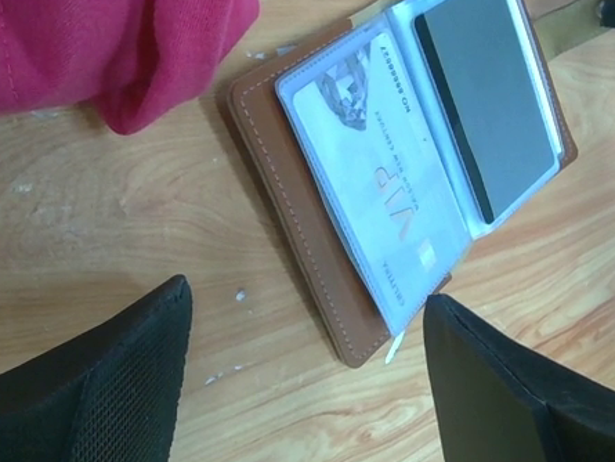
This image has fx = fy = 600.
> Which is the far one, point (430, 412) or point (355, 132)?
point (430, 412)
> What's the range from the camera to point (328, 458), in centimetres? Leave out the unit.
20.5
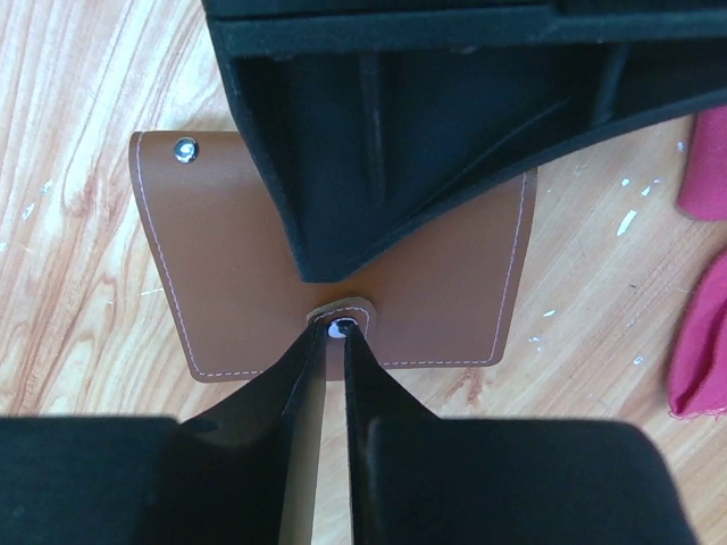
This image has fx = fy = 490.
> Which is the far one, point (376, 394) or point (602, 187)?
point (602, 187)
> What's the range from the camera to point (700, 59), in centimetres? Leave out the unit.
7.6
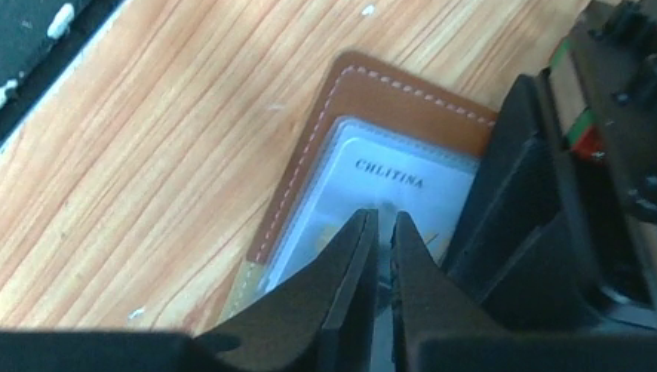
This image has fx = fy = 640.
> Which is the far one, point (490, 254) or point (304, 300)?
point (490, 254)
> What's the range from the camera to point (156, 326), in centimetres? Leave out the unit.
17.2
